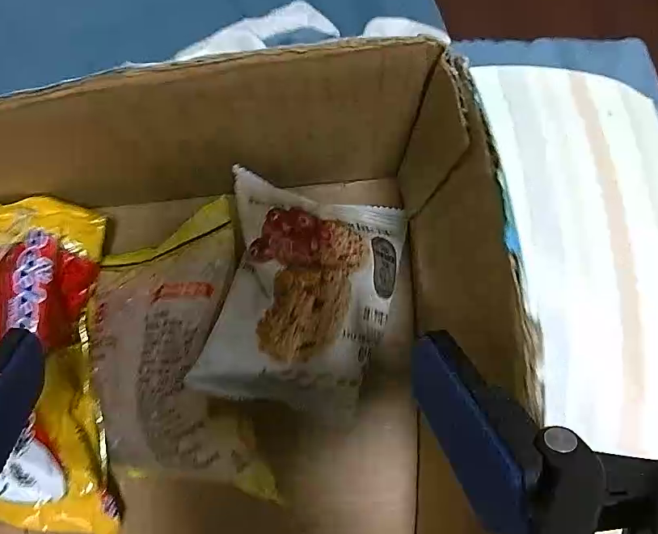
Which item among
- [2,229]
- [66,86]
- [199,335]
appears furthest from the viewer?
[2,229]

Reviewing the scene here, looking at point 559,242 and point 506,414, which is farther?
point 559,242

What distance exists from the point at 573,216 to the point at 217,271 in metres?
0.168

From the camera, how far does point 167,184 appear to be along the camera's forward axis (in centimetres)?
20.4

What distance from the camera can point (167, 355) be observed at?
165 mm

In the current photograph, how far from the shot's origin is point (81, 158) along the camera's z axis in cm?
16.8

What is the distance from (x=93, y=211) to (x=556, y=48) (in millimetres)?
291

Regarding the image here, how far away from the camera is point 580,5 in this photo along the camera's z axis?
1.200 metres

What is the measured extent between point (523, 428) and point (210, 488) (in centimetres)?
16.9

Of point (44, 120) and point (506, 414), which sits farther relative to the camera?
point (44, 120)

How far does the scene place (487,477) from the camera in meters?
0.082

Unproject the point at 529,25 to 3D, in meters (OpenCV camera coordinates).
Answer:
(0.584, -0.627, 1.176)

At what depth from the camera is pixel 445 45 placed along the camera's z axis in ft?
0.414

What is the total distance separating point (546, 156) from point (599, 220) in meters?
0.042

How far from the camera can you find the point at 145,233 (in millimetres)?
220

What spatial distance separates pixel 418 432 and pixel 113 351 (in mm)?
136

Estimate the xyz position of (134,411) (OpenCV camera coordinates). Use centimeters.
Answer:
(-6.9, 5.6, 17.0)

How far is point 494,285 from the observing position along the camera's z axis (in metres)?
0.131

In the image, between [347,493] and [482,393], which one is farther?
[347,493]

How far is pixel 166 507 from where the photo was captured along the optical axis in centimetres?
20.8

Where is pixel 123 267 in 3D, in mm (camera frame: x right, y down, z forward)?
(-88, 1, 201)

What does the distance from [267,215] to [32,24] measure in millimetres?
750

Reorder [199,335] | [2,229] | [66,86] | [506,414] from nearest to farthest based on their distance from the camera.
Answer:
[506,414], [66,86], [199,335], [2,229]
